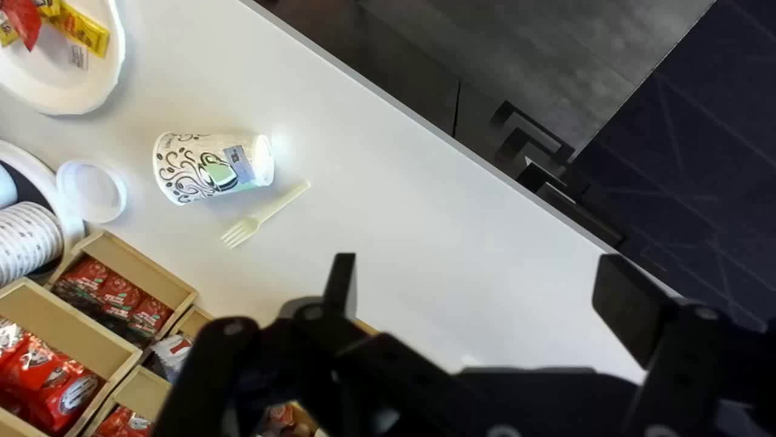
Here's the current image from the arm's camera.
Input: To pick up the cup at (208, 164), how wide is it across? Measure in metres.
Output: ~0.072 metres
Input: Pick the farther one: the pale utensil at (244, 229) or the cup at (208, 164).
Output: The pale utensil
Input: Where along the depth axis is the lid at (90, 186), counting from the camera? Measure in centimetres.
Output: ~61.3 centimetres
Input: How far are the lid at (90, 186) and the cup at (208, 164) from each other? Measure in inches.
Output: ~9.4 inches
